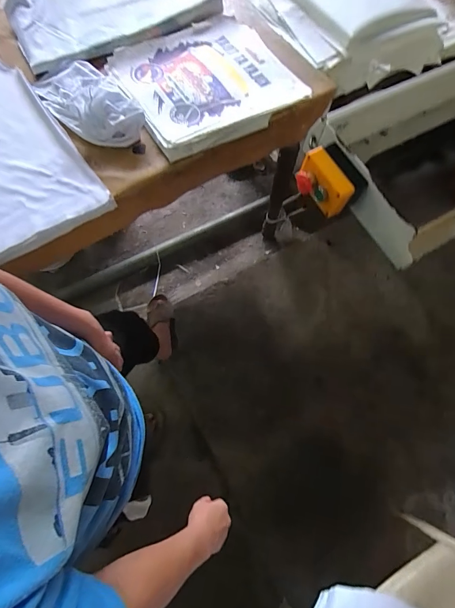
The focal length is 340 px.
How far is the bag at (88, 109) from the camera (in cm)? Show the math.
Opposite edges: (52, 75), (140, 141)
True span ≈ 26.2 cm
Apparent span = √((140 − 52)² + (141 − 75)²) = 110 px
Depth = focal length × true span / apparent span = 340 × 26.2 / 110 = 81.0 cm
